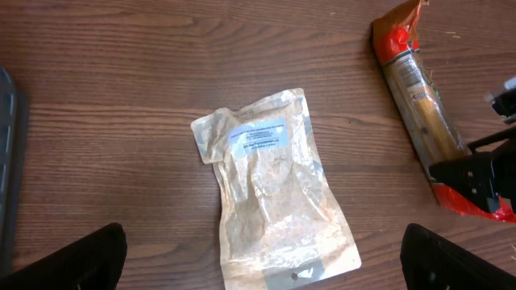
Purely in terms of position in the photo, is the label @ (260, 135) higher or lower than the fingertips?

higher

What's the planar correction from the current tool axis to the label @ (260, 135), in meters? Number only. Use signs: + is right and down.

0.002, 0.052

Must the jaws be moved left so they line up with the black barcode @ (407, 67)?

no

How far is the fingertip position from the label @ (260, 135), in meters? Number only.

0.217

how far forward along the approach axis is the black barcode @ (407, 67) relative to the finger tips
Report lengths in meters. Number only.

0.282

